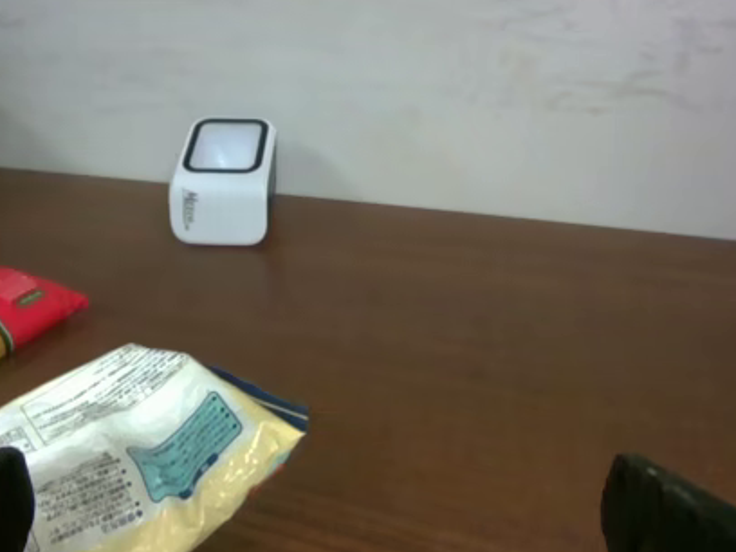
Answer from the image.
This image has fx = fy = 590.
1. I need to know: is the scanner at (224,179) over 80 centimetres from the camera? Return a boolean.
false
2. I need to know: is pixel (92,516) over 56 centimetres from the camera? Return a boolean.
false
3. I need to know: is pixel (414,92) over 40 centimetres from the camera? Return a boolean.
true
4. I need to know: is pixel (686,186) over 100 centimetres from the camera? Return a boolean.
false
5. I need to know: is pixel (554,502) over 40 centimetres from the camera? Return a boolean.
false
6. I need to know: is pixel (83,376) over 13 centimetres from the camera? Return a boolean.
true
